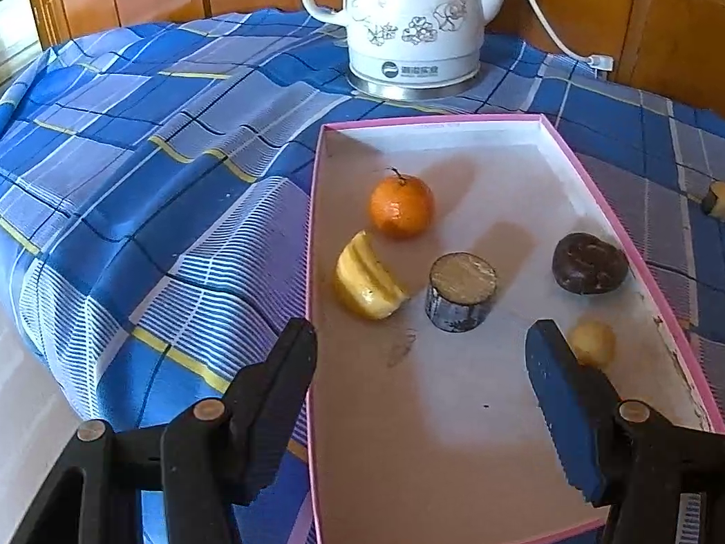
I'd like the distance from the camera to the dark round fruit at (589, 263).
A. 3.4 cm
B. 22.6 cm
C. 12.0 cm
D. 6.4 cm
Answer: B
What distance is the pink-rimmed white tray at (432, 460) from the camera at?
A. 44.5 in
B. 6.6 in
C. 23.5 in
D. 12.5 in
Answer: B
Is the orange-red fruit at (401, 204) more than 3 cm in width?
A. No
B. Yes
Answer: B
